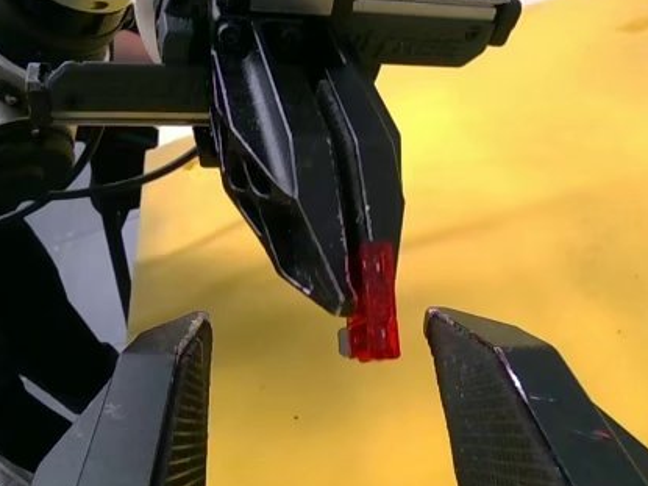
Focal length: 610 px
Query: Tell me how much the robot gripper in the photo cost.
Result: The photo doesn't show what the gripper cost, so I can't tell.
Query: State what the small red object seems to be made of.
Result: Translucent red plastic
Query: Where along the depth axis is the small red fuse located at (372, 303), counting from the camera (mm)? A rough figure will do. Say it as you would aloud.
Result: One hundred four millimetres.
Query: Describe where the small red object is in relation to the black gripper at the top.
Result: The small red object is at the tip of the black gripper, held by its fingers.
